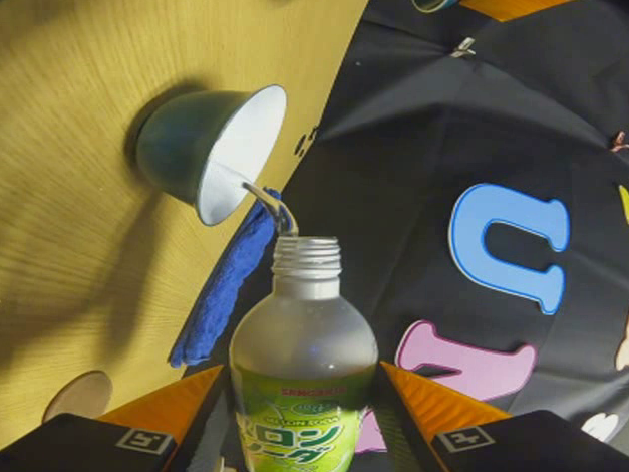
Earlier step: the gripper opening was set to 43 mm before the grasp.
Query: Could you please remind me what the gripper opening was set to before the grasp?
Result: It was set to 43 mm.
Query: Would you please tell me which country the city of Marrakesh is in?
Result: Morocco.
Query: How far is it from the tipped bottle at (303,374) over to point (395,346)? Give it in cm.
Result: 44.8 cm
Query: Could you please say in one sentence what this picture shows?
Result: A gripper holds a bottle with a green label while a stream of liquid runs between its mouth and a dark cup on a wooden surface, with colourful letter shapes on black material nearby.
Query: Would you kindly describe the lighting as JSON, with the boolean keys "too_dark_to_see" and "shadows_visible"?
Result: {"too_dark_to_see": false, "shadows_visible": true}
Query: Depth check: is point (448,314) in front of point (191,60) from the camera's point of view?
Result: no
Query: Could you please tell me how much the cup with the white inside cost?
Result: Can't tell from the photo.
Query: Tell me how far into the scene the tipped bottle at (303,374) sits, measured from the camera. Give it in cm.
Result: 10.0 cm
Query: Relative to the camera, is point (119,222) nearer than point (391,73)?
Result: yes
